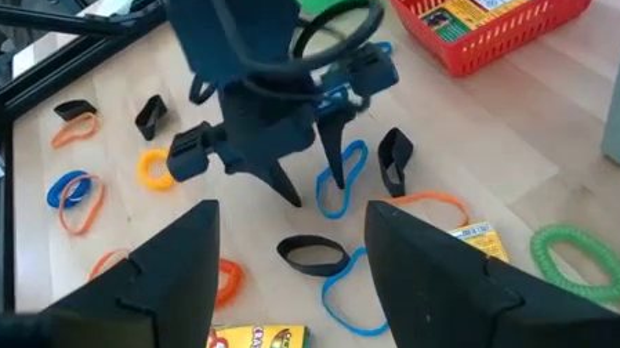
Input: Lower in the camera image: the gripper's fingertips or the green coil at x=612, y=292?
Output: the green coil at x=612, y=292
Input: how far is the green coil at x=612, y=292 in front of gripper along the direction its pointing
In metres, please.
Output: 0.119
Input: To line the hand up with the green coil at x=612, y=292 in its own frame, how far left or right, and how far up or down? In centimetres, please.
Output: right by 19.8 and down by 11.7
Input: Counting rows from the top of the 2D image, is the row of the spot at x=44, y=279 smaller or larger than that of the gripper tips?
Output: larger
